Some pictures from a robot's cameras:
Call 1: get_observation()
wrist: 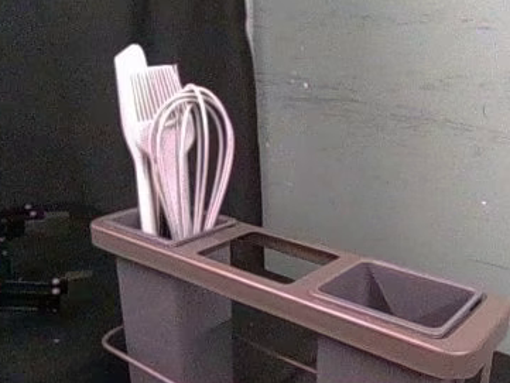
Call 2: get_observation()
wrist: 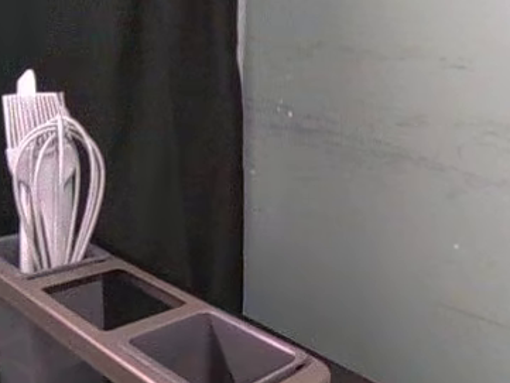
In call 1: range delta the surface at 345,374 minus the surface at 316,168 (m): -0.695
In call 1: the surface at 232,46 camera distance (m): 0.952
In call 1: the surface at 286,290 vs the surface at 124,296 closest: surface at 286,290
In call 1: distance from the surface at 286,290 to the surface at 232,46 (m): 0.763
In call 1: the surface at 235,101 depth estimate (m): 0.971
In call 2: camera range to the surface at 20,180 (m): 0.327
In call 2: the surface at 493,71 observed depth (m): 0.651
